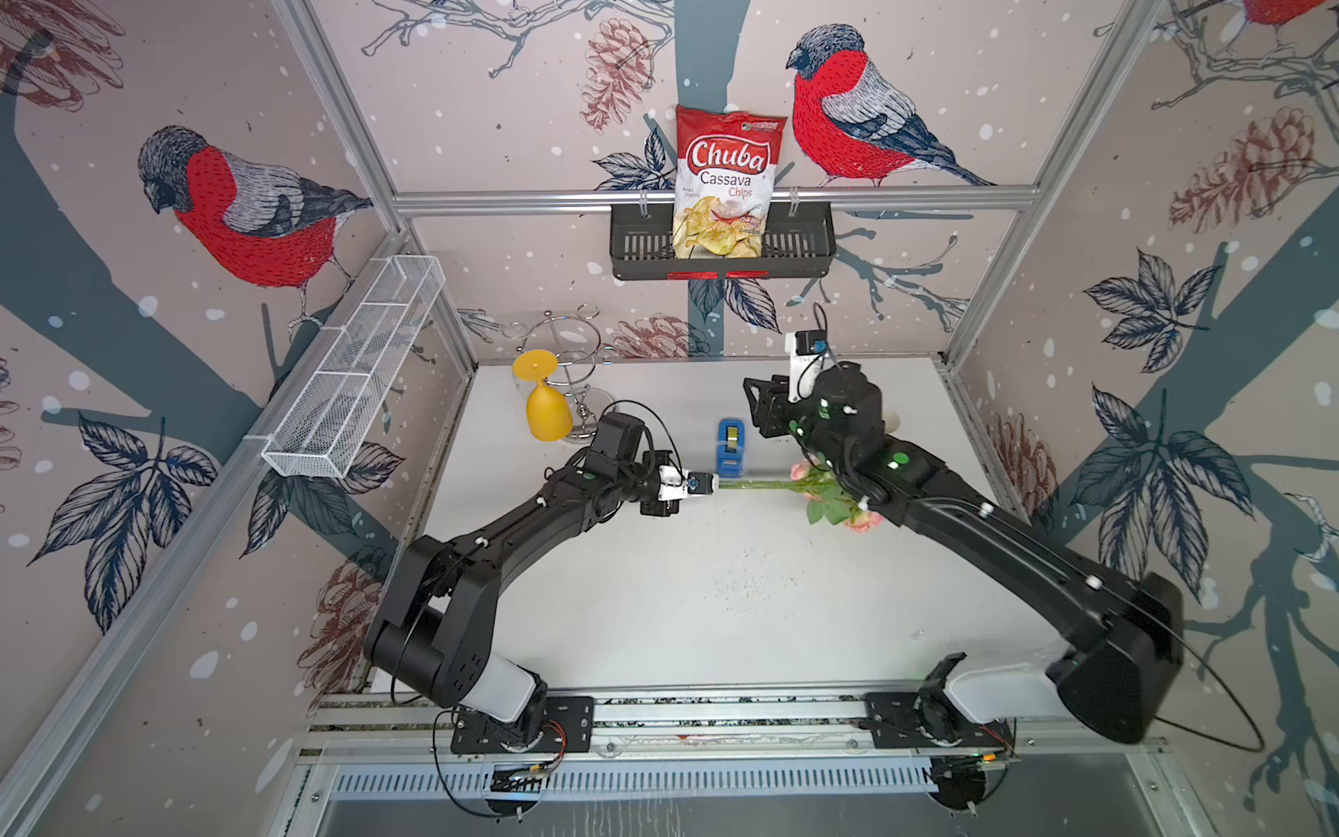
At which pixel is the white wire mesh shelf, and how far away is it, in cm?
(320, 436), 70.7 cm
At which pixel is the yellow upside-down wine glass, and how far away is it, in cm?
(549, 414), 93.9 cm
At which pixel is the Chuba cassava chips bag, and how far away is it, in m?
(724, 162), 0.844 m
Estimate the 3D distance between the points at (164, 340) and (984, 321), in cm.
140.1
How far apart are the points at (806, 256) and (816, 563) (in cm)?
56.3
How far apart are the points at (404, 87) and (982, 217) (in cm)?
106.8
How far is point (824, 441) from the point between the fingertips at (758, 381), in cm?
18.1
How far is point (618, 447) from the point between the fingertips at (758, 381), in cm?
23.0
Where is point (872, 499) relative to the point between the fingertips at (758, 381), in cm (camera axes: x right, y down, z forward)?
9.0, 13.4, -21.5
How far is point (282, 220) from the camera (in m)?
0.727
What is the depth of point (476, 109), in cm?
85.8
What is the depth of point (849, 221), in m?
1.008
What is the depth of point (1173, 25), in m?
0.699
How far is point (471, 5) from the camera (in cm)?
74.9
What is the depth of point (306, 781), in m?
0.712
